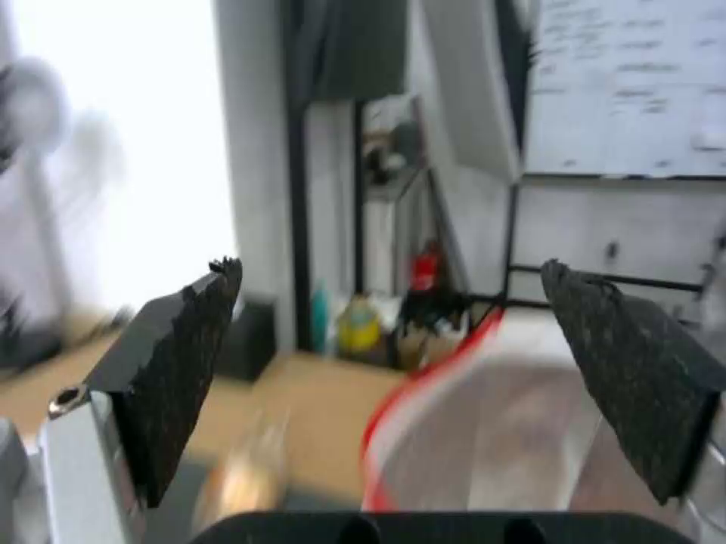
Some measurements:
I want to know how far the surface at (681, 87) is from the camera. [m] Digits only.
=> 2.22
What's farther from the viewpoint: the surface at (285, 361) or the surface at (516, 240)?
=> surface at (516, 240)
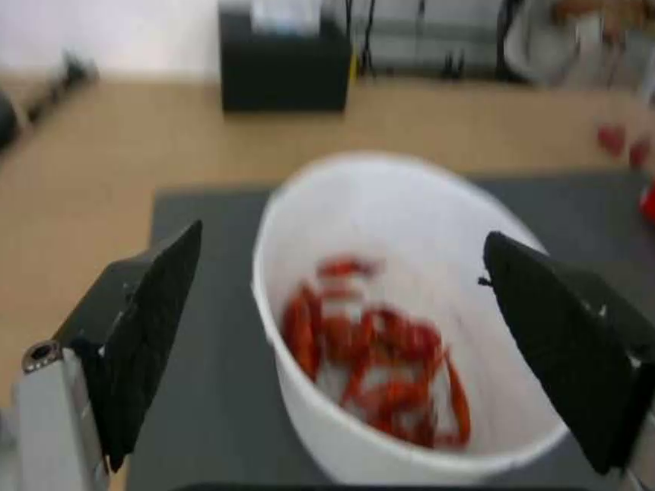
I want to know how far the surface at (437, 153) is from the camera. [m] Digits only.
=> 0.54
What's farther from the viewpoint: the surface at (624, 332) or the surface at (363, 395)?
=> surface at (363, 395)
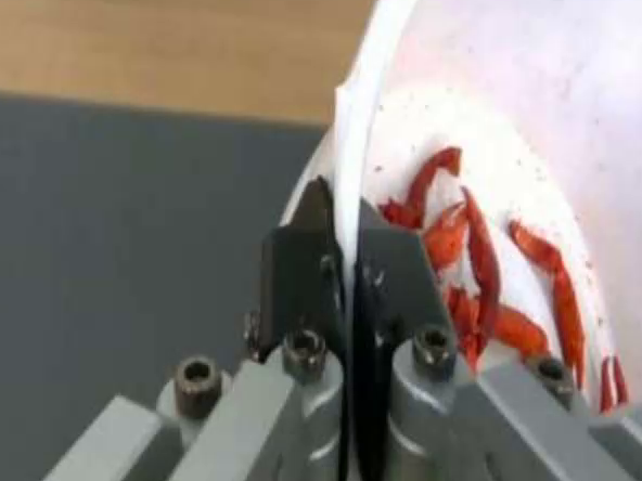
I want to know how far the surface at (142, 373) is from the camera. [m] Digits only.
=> 0.32
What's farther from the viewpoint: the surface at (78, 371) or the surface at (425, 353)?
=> surface at (78, 371)
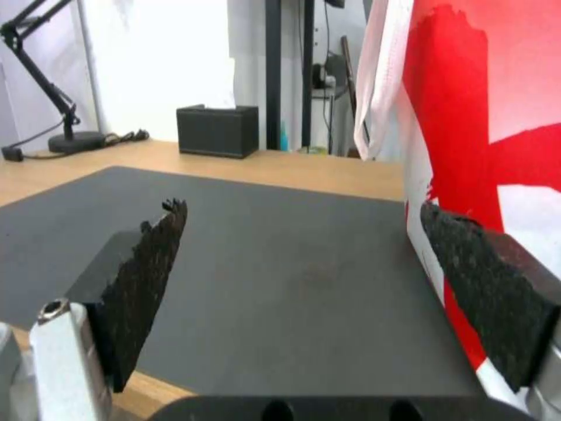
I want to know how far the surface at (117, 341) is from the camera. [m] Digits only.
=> 0.08
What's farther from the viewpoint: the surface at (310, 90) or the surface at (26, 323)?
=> surface at (310, 90)
